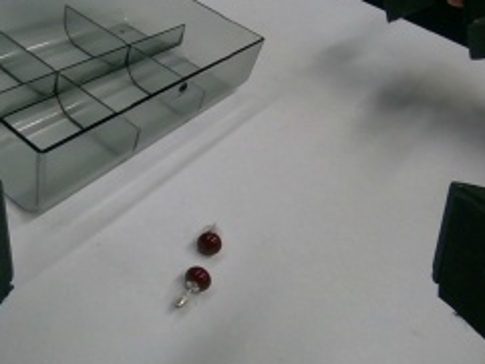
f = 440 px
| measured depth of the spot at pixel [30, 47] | 270 millimetres |
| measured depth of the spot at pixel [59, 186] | 184 millimetres |
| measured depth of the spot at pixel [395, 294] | 230 millimetres |
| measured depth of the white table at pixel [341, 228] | 252 millimetres |
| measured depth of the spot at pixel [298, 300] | 207 millimetres |
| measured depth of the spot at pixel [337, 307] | 212 millimetres |
